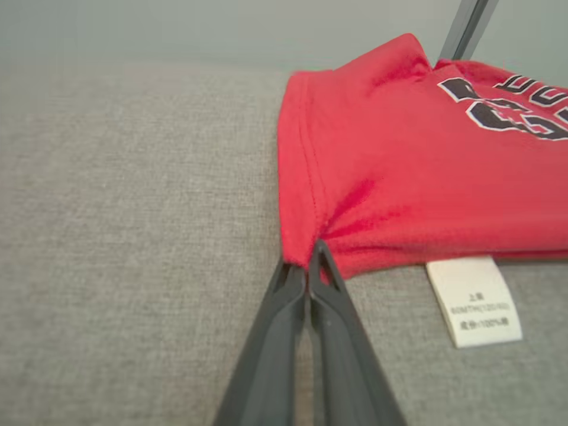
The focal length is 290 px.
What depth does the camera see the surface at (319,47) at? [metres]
0.495m
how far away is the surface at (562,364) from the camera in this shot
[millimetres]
82mm
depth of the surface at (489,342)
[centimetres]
8.6cm
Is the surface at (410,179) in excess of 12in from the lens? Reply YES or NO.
NO
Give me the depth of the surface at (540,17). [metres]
0.456m
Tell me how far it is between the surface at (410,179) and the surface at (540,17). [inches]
23.7in
